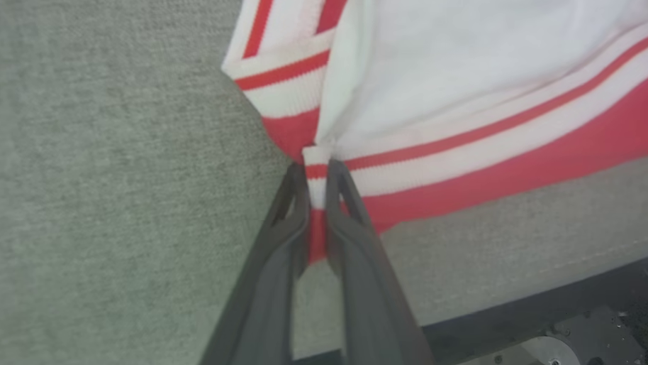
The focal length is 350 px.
distance from the spot at 123,110 to the spot at 166,305 (centimetres):
6
measured depth of the spot at 567,95 (centimetres):
11
nearer to lens (the spot at 501,243 / the spot at 85,45):
spot at 85,45
sensor-to-spot at 123,110 distance (centimetres):
9
lens-to-spot at 165,349 distance (centimetres):
11
the spot at 409,127 → the spot at 501,243 length (centimetres):
6
